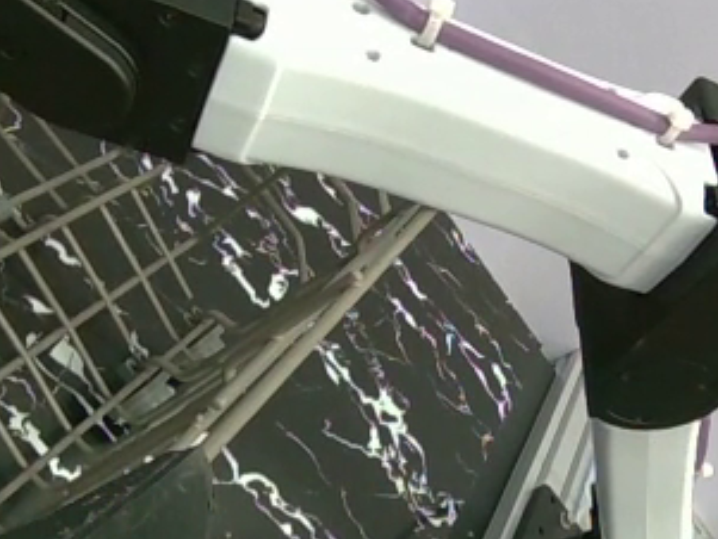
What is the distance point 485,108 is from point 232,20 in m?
0.084

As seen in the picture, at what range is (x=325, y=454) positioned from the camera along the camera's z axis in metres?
0.595

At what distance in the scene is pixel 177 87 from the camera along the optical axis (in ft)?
0.950

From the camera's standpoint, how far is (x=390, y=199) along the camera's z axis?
31.34 inches

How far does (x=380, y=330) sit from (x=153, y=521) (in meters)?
0.576

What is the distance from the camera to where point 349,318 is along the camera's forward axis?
67.9 cm

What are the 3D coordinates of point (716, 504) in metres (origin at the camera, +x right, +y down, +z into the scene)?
(0.383, 0.252, 0.942)

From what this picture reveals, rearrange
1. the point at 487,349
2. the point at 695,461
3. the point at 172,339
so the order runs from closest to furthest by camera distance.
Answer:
the point at 695,461
the point at 172,339
the point at 487,349

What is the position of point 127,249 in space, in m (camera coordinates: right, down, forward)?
(-0.130, -0.010, 0.559)

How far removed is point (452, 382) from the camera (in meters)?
0.736

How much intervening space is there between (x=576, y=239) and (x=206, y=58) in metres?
0.146

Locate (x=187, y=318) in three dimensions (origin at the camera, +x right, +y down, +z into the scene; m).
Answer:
(-0.099, 0.030, 0.569)

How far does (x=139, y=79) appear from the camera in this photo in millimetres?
288

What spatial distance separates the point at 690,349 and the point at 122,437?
0.940ft

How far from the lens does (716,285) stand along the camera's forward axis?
0.336m

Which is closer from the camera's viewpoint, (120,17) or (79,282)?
(120,17)

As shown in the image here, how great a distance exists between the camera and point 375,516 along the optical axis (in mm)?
603

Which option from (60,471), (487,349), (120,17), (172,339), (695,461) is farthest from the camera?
(487,349)

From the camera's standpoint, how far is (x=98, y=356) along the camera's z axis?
1.682ft

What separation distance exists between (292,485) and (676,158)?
32.5 centimetres

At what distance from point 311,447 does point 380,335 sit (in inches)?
5.20

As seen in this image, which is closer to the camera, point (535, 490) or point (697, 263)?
point (697, 263)

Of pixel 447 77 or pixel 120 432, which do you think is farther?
pixel 120 432
